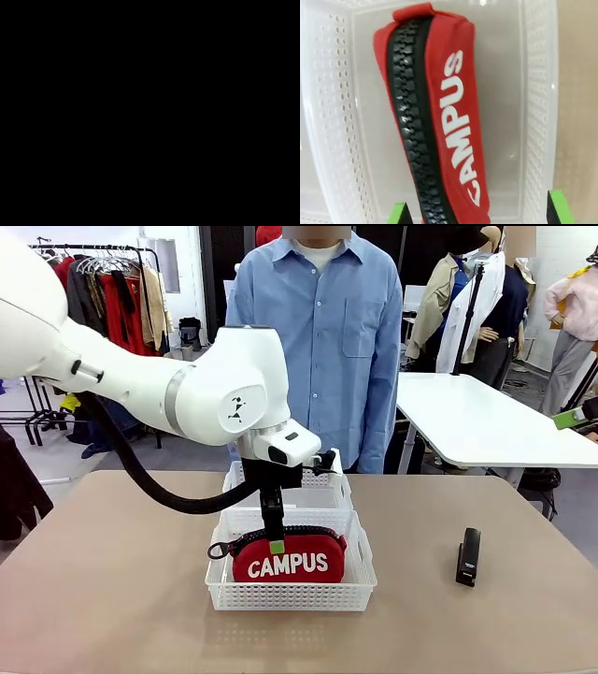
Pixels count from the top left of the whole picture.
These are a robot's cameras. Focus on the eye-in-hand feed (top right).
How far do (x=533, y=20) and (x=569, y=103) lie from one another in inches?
3.98

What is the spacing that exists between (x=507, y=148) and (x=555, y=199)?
14.7 centimetres

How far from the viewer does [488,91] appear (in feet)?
0.83

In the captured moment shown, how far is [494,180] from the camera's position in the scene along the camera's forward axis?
0.27m

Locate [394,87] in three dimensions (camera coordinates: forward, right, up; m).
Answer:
(0.161, -0.036, 0.016)

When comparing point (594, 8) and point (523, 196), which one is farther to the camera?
point (523, 196)

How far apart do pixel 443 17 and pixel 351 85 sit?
0.14m

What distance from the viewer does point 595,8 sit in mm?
223

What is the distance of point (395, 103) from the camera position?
0.536 feet

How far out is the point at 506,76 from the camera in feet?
0.81

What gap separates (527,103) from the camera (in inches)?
9.71

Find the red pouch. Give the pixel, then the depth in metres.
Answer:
(442, 122), 0.178 metres

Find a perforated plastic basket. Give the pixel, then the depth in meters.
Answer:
(541, 101), 0.202 meters

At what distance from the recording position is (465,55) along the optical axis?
0.650 ft

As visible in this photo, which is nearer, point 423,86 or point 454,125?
point 423,86

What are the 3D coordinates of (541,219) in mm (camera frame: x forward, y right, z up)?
(203, 86, -99)

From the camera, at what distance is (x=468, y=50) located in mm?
203

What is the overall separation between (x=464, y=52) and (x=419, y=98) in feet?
0.20

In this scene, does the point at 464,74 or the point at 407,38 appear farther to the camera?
the point at 464,74
